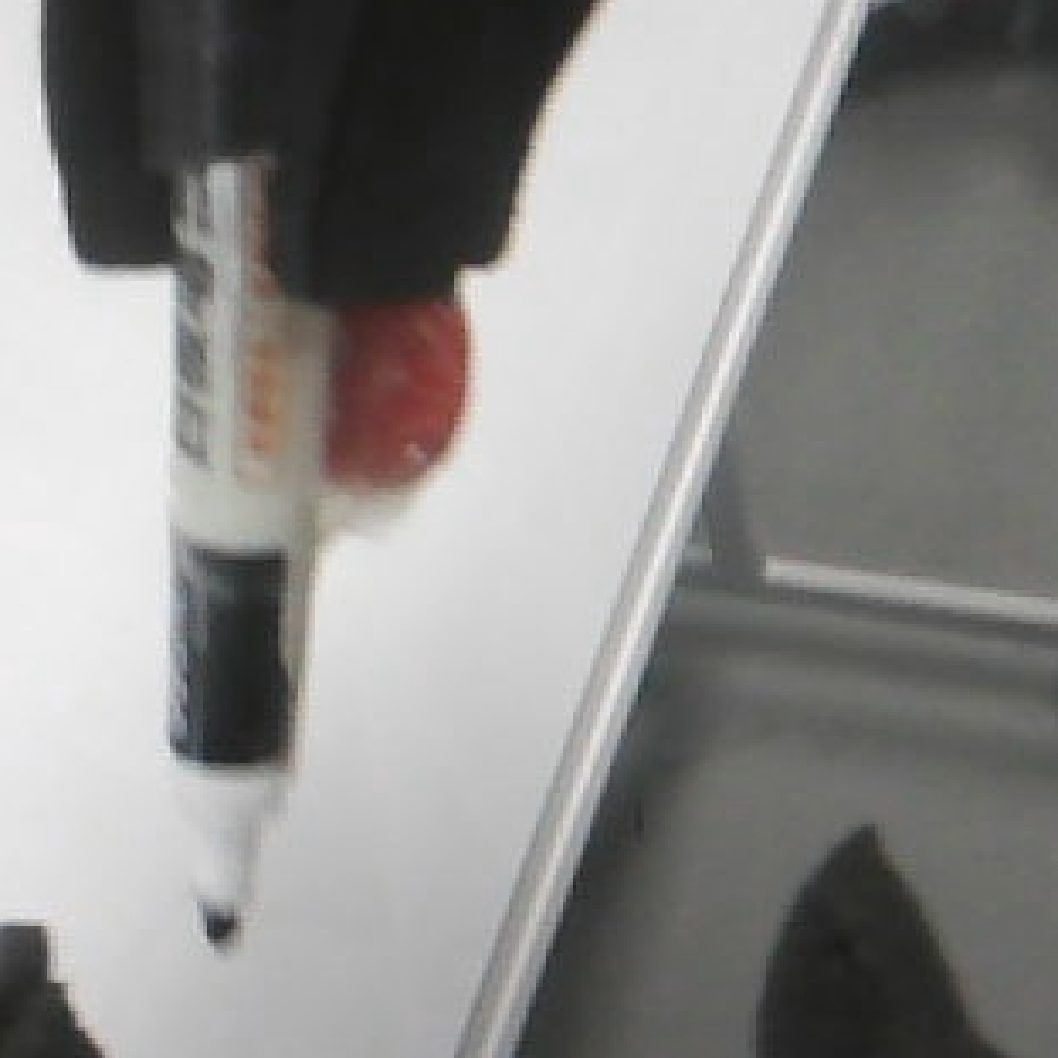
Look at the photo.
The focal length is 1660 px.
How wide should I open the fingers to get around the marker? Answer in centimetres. The marker: about 1.3 cm.
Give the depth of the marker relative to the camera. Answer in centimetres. Maybe 14.0 cm.
